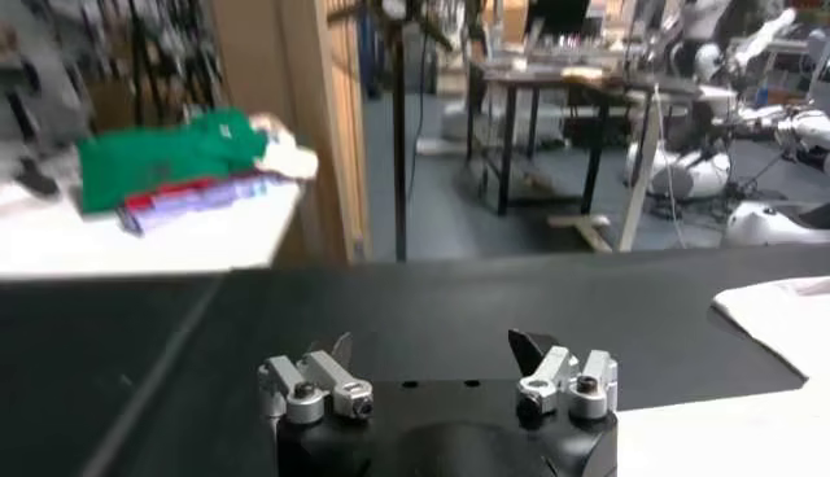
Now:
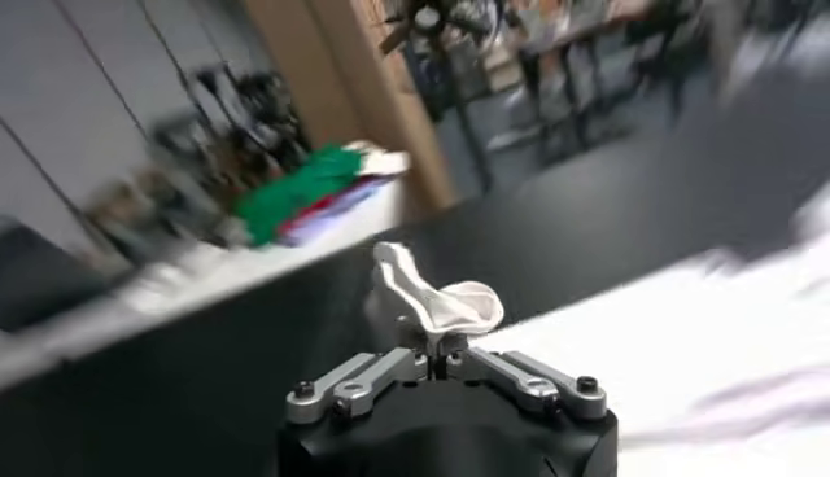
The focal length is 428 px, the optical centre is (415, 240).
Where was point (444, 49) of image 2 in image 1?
[402, 47]
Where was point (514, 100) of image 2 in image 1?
[453, 110]
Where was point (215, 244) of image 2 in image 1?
[26, 184]
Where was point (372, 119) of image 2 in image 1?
[301, 88]
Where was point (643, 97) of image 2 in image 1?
[564, 156]
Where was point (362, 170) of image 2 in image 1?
[261, 160]
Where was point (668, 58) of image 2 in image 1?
[598, 135]
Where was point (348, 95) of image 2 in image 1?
[280, 50]
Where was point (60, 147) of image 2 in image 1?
out of view
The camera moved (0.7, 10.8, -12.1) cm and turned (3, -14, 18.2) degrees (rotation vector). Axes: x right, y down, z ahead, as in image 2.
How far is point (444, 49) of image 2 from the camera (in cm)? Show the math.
Match in image 1: (402, 47)
Lens distortion: small
Without the rotation = (402, 47) rotated by (-3, 14, -18.2) degrees = (449, 69)
Shift in y = 69 − 49 = 20 px
Pixels from centre = 69 − 240 = -171 px
Depth = (focal length × move down − pixels from centre × move ahead) / shift = (428 × 10.8 − (-171) × (-12.1)) / 20 = (4622.4 − 2069.1) / 20 = 2553.3 / 20 = 127.7 cm
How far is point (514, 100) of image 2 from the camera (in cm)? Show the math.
Match in image 1: (453, 110)
Lens distortion: small
Without the rotation = (453, 110) rotated by (-3, 14, -18.2) degrees = (518, 107)
Shift in y = 107 − 100 = 7 px, too small to triangulate
Depth by eye ≈ 392.8 cm
